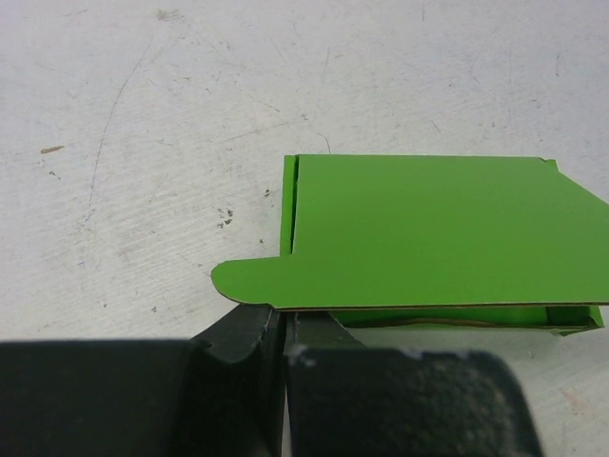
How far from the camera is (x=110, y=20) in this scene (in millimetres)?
262

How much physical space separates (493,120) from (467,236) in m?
0.141

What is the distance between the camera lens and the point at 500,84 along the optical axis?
24.2 centimetres

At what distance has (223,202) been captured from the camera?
0.198 meters

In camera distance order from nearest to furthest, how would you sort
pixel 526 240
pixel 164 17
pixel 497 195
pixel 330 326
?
pixel 330 326, pixel 526 240, pixel 497 195, pixel 164 17

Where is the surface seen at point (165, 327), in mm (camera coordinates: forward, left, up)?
(168, 62, -42)

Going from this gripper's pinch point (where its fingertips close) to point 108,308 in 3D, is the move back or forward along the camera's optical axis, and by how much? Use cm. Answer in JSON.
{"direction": "forward", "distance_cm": 2.2}

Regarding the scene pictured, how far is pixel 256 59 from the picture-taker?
247 millimetres

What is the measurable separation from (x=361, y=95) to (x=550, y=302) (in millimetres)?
175

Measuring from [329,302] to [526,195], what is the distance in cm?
10.2

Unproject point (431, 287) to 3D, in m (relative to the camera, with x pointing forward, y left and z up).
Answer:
(0.101, -0.035, -0.015)

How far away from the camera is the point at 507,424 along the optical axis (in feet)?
0.096

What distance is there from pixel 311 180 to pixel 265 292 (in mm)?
74

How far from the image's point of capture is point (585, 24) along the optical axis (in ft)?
0.893

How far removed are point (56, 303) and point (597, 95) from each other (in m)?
0.335

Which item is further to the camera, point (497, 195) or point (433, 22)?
point (433, 22)

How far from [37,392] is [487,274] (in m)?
0.106

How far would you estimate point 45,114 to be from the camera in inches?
8.73

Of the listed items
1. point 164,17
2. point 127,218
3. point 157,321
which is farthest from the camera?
point 164,17

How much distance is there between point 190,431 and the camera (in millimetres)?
37

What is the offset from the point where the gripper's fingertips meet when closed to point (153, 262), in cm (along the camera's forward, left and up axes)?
(3.3, 6.8, 0.3)

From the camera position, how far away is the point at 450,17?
0.893 feet

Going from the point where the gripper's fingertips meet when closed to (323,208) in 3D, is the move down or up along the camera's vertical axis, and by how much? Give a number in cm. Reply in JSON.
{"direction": "up", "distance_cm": 2.6}

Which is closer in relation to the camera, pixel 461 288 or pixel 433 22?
pixel 461 288

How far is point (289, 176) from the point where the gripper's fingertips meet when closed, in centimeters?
5.0

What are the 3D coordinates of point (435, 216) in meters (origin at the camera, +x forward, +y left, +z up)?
(0.134, -0.048, 0.006)

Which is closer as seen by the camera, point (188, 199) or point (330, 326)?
point (330, 326)
